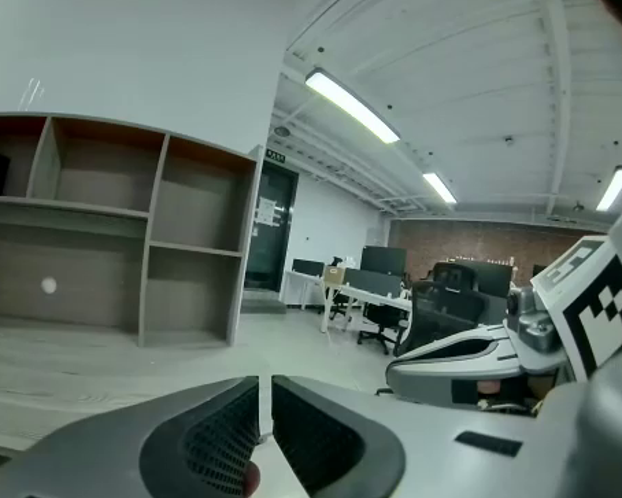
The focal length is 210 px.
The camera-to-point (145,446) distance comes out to 0.035 m.
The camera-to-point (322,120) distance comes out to 2.587 m.
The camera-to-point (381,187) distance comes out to 4.476 m.
